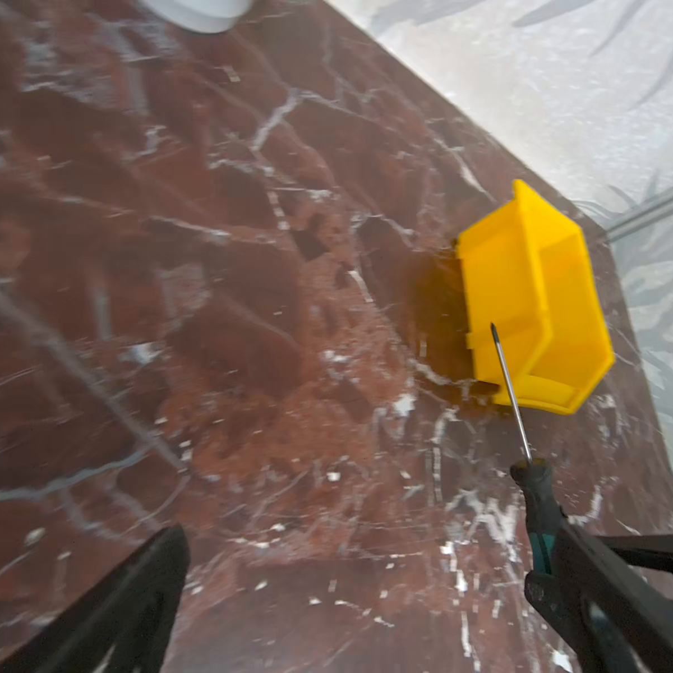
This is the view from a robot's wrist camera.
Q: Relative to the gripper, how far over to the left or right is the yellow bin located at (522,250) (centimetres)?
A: right: 13.2
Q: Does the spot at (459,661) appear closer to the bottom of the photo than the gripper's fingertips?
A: yes
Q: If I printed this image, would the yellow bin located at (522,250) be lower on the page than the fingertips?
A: no
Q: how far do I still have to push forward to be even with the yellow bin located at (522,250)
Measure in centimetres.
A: 25.5
